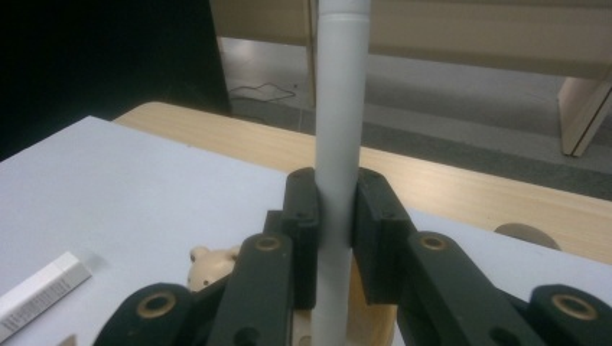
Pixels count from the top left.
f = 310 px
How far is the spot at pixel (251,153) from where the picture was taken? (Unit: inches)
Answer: Looks like 15.1 in.
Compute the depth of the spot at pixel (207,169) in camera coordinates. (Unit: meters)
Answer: Its depth is about 0.334 m.
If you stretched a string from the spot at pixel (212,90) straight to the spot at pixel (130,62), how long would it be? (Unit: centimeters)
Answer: ~34.3 cm
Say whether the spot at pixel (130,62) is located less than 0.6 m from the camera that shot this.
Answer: Nope.
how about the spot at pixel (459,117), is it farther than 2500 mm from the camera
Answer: Nope.
